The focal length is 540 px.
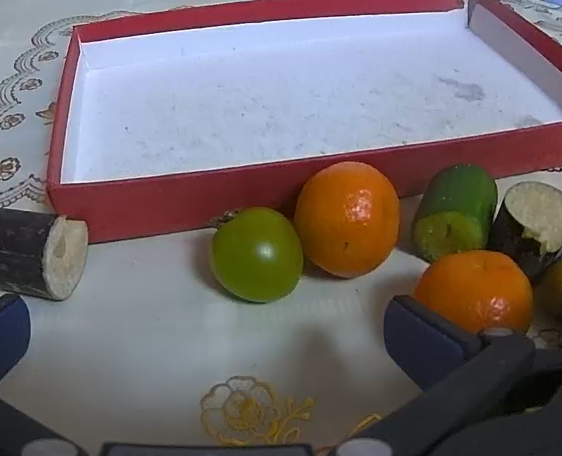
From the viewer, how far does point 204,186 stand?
0.692 feet

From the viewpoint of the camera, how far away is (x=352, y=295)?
0.21 meters

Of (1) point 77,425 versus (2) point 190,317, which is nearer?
(1) point 77,425

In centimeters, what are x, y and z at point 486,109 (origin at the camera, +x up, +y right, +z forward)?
(7.0, 13.0, 31.4)

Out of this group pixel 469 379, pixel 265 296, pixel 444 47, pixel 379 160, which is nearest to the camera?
pixel 469 379

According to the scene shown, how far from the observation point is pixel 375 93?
32.4 centimetres

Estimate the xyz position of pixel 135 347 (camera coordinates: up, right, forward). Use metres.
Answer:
(-0.044, -0.051, 0.186)

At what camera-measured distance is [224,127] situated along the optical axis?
0.956 ft

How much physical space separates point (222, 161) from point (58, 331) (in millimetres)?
122

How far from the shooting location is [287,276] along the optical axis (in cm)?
19.5

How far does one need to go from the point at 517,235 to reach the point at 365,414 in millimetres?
88

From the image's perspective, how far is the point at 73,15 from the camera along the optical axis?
1.463 feet

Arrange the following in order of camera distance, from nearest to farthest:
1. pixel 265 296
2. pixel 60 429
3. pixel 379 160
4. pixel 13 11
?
pixel 60 429, pixel 265 296, pixel 379 160, pixel 13 11

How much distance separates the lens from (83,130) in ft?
0.94

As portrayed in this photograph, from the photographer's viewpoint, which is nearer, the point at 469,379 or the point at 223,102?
the point at 469,379

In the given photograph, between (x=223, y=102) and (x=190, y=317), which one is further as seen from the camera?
(x=223, y=102)

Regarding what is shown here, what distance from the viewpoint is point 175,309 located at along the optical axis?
7.86 inches

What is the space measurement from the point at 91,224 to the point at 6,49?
276 millimetres

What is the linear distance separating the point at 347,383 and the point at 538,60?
0.28m

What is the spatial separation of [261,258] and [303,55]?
0.21 metres

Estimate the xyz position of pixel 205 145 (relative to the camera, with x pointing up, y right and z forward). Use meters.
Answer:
(0.043, -0.039, 0.277)

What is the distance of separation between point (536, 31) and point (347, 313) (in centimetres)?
26.4

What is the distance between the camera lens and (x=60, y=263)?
0.633 feet
